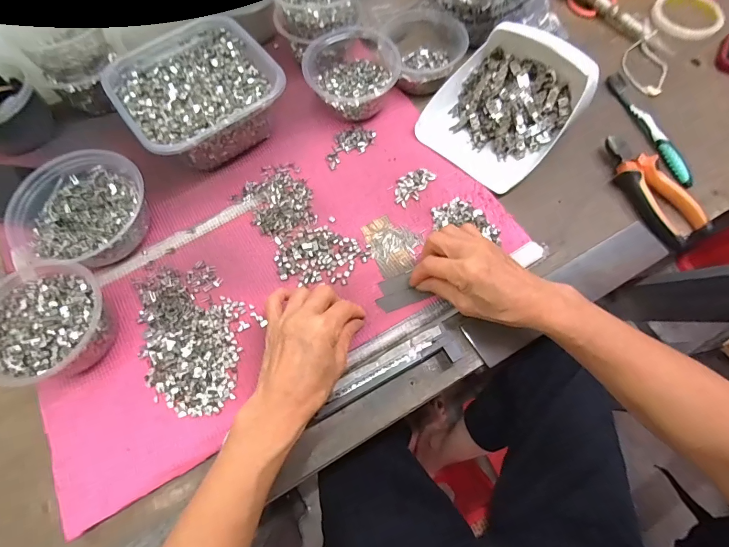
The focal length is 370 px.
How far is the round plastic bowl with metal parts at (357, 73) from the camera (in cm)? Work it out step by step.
Opposite edges: (301, 68), (401, 68)
Physical size parallel to the image plane ≈ 12.9 cm
Size in the image = 401 - 301 = 100 px
Distance from the camera = focal length * physical size / size in the image = 370 * 12.9 / 100 = 47.7 cm
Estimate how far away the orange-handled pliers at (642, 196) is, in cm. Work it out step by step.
Opposite edges: (605, 138), (690, 238)
Physical size parallel to the image plane ≈ 15.5 cm
Size in the image = sqrt((690 - 605)^2 + (238 - 138)^2) = 131 px
Distance from the camera = focal length * physical size / size in the image = 370 * 15.5 / 131 = 43.8 cm
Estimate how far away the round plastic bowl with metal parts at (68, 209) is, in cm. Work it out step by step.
Opposite edges: (5, 212), (149, 212)
Physical size parallel to the image plane ≈ 15.9 cm
Size in the image = 149 - 5 = 144 px
Distance from the camera = focal length * physical size / size in the image = 370 * 15.9 / 144 = 40.9 cm
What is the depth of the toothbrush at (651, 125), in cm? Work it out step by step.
Opposite edges: (610, 75), (692, 186)
Physical size parallel to the image plane ≈ 17.8 cm
Size in the image = sqrt((692 - 610)^2 + (186 - 75)^2) = 138 px
Distance from the camera = focal length * physical size / size in the image = 370 * 17.8 / 138 = 47.7 cm
